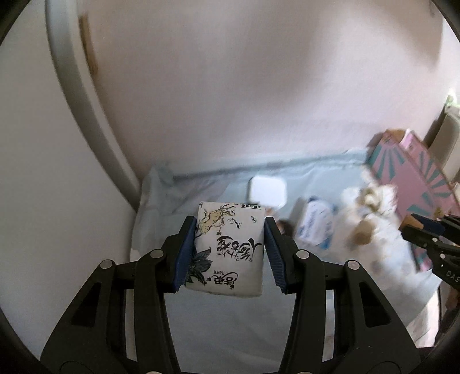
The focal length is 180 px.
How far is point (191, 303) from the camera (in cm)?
17.9
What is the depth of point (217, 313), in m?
0.171
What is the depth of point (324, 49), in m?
0.161
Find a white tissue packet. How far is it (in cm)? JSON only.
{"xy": [227, 261], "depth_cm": 9.9}
